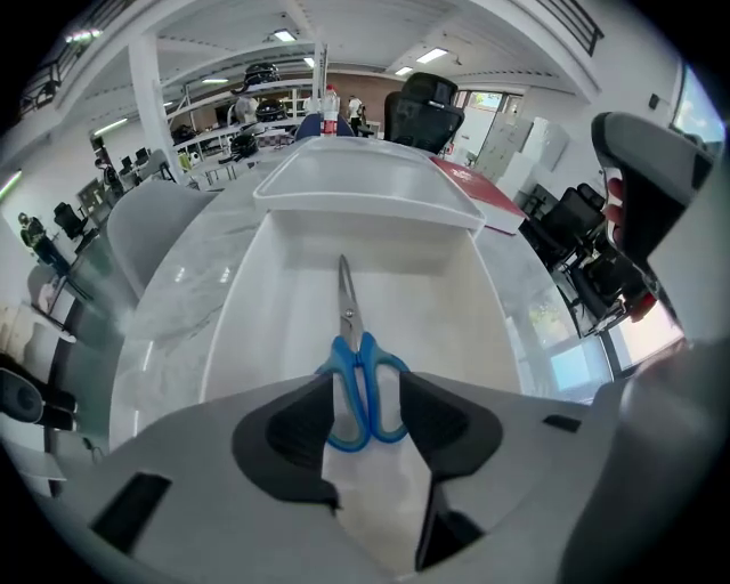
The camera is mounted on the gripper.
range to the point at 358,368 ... 0.116 m.
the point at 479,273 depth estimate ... 0.119 m.
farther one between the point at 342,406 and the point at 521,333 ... The point at 521,333.
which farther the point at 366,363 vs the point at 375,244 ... The point at 375,244.
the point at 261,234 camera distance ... 0.110 m.
